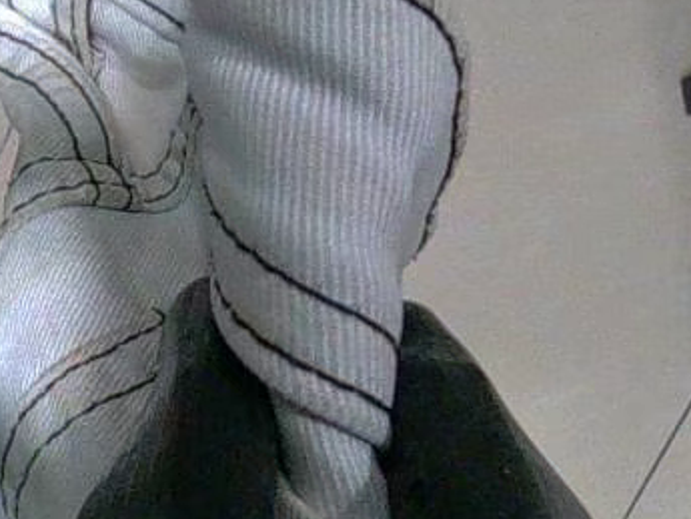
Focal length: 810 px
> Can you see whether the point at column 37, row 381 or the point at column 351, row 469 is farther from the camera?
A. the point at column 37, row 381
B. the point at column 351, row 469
A. the point at column 37, row 381
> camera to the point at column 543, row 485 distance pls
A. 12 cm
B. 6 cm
B. 6 cm
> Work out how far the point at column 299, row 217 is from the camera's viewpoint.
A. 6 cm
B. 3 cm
A. 6 cm
